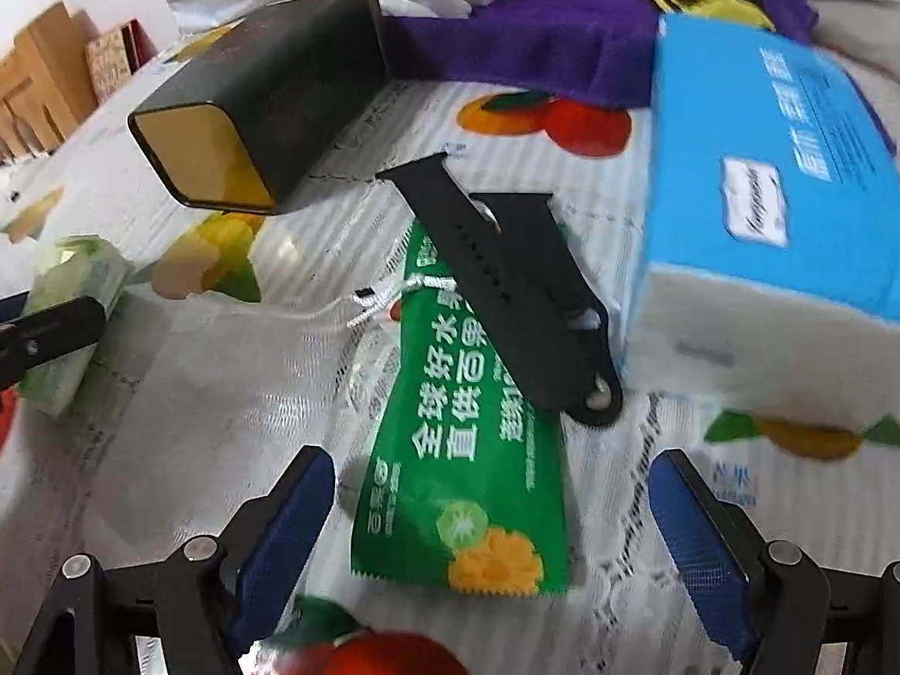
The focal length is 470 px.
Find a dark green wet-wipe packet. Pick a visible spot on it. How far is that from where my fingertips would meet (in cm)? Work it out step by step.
Where the fingertips would meet: at (495, 458), depth ≈ 12.9 cm
Dark green wet-wipe packet: at (462, 490), depth ≈ 11.3 cm
Ahead = object depth − fingertip depth = 11.3 − 12.9 = -1.6 cm
Right of the fingertips ≈ -0.8 cm
Down from the fingertips ≈ 0.4 cm
Straight-line distance = √(ahead² + right² + down²) = √((-1.6)² + (-0.8)² + 0.4²) = 1.8 cm
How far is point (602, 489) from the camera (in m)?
0.118
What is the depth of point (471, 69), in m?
0.227
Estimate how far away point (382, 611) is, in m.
0.105
